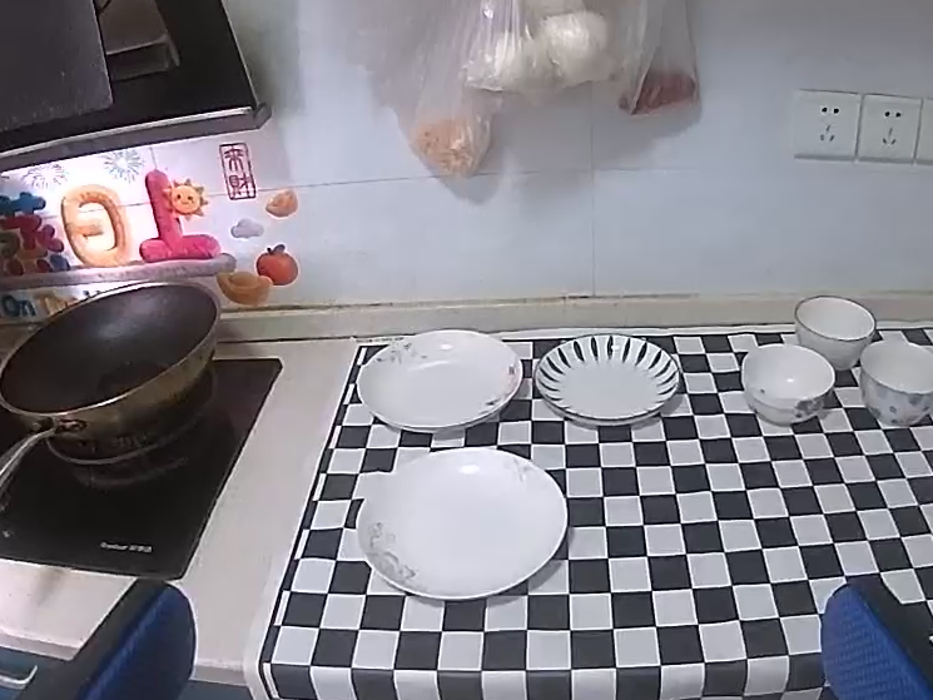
Operator: Quick check: width of the plate at column 467, row 521?
Robot: It's about 232 mm across.
Operator: Checking: how far is the white dish at column 606, row 380 from the dark stove at column 133, row 526?
Robot: Around 655 mm.
